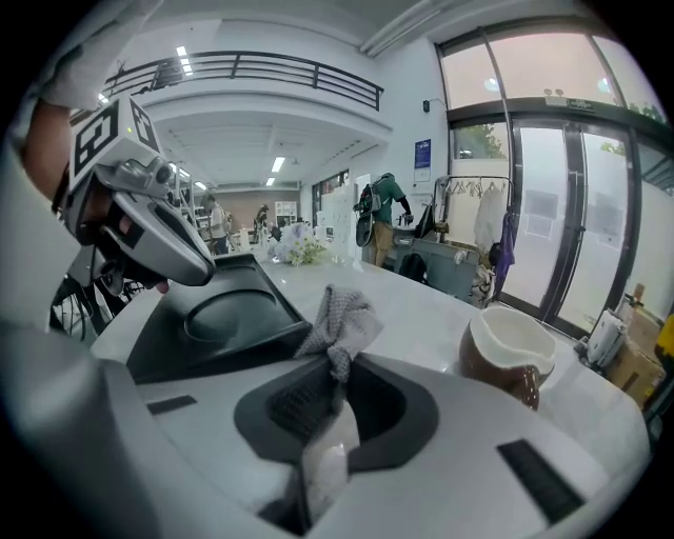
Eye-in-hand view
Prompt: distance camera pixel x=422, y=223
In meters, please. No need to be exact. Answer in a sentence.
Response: Relative to the camera, pixel x=422, y=223 sits at a depth of 2.0 m.

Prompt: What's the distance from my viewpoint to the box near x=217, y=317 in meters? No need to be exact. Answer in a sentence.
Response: The picture puts the box near x=217, y=317 at a depth of 0.1 m.

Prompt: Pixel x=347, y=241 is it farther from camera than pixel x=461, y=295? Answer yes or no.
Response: Yes.

